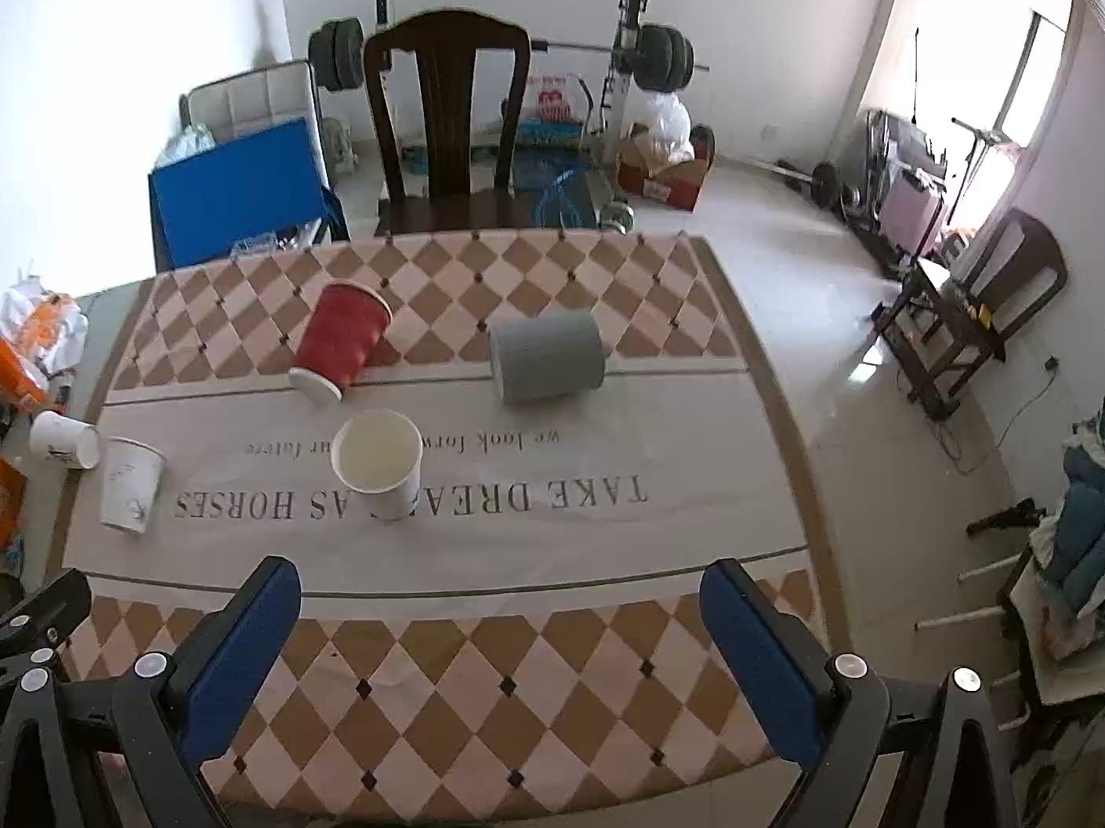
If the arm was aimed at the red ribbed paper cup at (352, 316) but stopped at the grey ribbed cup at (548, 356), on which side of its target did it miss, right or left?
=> Right.
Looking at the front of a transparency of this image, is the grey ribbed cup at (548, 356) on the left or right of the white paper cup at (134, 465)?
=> Right.
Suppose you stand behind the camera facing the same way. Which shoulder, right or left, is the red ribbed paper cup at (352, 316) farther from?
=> Right.
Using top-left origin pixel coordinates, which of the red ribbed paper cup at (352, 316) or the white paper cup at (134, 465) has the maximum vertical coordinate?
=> The white paper cup.
